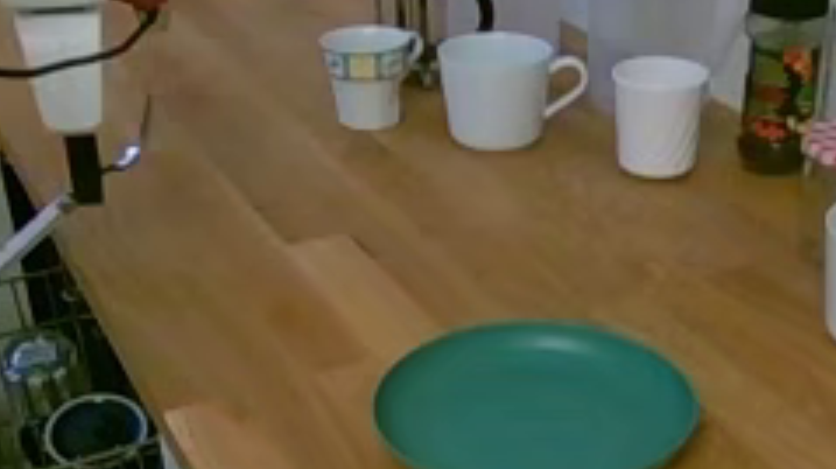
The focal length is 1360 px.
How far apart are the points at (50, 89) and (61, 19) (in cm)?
4.3
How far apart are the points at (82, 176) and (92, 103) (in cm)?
13.4
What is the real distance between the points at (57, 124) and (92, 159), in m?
0.113
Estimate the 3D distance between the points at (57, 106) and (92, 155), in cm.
11.8
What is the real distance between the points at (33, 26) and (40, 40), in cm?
0.9
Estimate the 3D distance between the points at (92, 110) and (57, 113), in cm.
2.1
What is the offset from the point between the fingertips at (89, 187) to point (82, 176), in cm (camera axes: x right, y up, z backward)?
0.1, 0.4, 1.9
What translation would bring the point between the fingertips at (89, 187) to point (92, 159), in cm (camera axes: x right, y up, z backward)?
1.2, 1.5, 2.8
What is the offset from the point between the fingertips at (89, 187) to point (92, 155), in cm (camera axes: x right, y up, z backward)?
1.3, 1.7, 3.1
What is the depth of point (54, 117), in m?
0.859
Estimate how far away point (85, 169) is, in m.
0.980
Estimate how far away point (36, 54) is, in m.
0.836
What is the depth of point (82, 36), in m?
0.839
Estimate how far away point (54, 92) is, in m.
0.850
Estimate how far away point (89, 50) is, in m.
0.843
